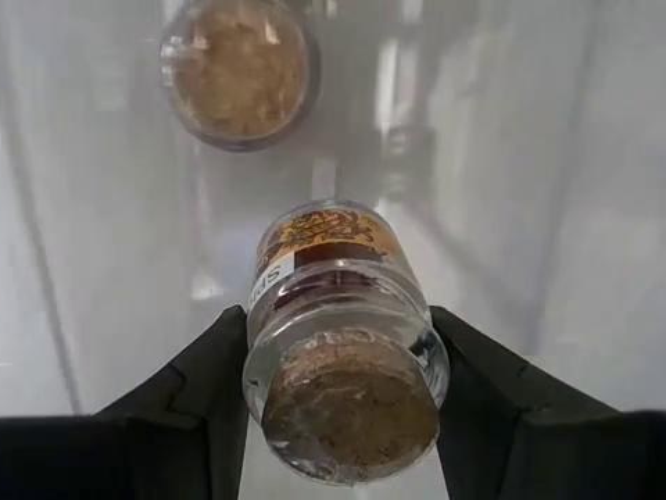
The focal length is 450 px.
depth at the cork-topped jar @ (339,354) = 8 cm
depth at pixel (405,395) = 8 cm
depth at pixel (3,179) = 16 cm
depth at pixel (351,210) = 11 cm
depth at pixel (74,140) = 16 cm
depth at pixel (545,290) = 20 cm
